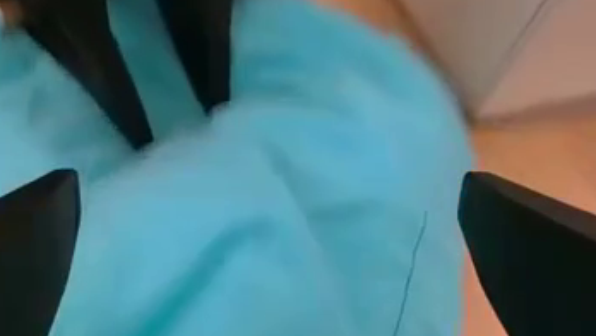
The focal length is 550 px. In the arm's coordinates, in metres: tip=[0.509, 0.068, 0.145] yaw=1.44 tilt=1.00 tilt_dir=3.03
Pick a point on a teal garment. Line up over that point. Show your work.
Teal garment: pixel (261, 304)
Going straight down, the gripper lands at: (257, 320)
Offset right in the image: about 0.001 m
Offset up in the image: about 0.004 m
Image right, in the arm's axes = (cos(yaw), sin(yaw)) = (cos(1.44), sin(1.44)) = (0.130, 0.991)
Image up, in the arm's axes = (-sin(yaw), cos(yaw)) = (-0.991, 0.130)
Move = offset right * image right + offset up * image up = 0.001 * (0.130, 0.991) + 0.004 * (-0.991, 0.130) = (-0.004, 0.002) m
New position = tip + move = (0.509, 0.068) + (-0.004, 0.002) = (0.505, 0.070) m
Distance to move = sqrt((-0.004)^2 + 0.002^2) = 0.004 m
Lined up already (within 0.02 m)? 0.004 < 0.02, so yes
